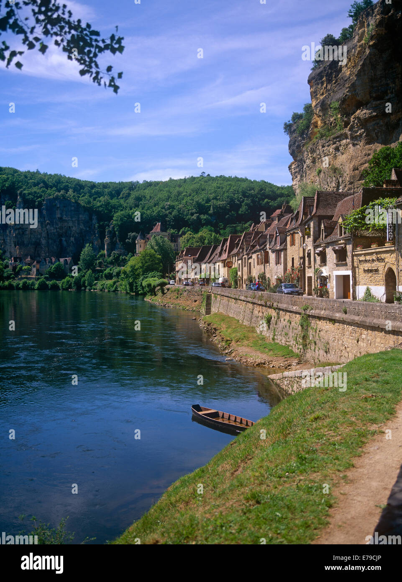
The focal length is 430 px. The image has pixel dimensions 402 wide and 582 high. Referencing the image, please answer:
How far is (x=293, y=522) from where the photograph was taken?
22.1 ft

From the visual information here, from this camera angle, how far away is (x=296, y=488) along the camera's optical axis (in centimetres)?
789

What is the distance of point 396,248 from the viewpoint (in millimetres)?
24672

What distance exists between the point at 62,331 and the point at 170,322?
50.6 ft

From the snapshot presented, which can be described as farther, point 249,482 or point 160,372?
point 160,372

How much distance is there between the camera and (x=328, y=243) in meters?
37.1

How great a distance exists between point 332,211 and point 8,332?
36378mm

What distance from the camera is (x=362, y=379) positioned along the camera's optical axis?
13688 mm

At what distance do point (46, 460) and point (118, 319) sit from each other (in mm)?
44634

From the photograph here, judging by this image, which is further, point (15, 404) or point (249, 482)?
point (15, 404)

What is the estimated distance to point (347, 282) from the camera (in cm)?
3416

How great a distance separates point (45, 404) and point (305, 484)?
1795cm

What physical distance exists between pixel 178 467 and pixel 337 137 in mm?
56827

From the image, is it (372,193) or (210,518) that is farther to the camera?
(372,193)

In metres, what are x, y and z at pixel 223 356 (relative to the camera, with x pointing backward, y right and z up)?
(-35.31, 1.84, -5.40)

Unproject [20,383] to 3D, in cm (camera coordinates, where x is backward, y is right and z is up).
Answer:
(-2642, -1119, -575)

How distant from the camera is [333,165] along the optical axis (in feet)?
197

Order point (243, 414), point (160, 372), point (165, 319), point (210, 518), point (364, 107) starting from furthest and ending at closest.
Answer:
point (165, 319) > point (364, 107) > point (160, 372) > point (243, 414) > point (210, 518)

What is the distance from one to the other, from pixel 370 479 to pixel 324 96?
73.5m

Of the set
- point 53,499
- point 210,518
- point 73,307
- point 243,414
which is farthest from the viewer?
point 73,307

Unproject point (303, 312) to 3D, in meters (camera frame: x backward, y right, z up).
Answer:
(-27.38, 6.57, -1.39)

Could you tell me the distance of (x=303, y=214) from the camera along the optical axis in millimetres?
43875

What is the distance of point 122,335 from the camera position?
4572 centimetres
